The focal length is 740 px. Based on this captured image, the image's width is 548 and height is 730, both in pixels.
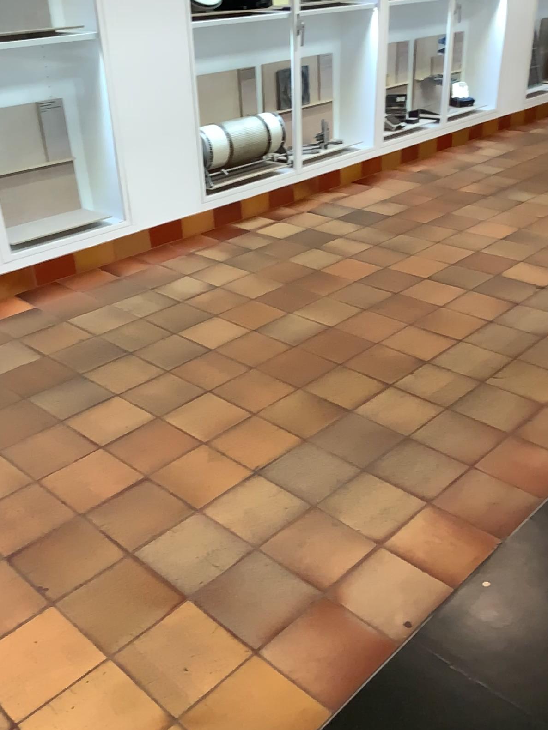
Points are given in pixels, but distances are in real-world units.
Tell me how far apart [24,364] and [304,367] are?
1187 mm

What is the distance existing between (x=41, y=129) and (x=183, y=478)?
2587mm

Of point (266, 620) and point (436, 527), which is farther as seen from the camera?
point (436, 527)

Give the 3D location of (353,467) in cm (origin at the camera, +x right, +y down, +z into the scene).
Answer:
(26, 34, 241)

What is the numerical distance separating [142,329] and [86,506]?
1.26 meters

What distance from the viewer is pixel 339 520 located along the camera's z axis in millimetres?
2189

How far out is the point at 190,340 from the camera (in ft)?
10.7

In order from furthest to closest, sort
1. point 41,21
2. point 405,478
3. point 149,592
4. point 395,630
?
point 41,21, point 405,478, point 149,592, point 395,630

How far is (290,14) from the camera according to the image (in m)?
4.68

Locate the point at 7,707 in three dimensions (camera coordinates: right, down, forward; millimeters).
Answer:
(-599, 768, 1642)

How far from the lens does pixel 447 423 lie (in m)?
2.62

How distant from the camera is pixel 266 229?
4.60 meters

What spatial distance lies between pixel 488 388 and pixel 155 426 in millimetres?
1264

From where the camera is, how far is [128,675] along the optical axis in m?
1.71

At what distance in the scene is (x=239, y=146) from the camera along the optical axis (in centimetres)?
476

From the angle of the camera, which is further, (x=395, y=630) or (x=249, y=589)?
(x=249, y=589)

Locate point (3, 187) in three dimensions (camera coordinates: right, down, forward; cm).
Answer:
(-146, -95, 400)

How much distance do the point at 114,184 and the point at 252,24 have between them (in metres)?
1.47

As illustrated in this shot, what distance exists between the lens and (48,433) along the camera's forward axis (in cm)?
264

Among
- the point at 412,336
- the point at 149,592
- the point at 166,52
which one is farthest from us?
the point at 166,52

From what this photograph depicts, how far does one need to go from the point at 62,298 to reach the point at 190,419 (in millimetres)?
1396

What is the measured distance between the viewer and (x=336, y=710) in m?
1.62

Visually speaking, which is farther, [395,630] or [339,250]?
[339,250]
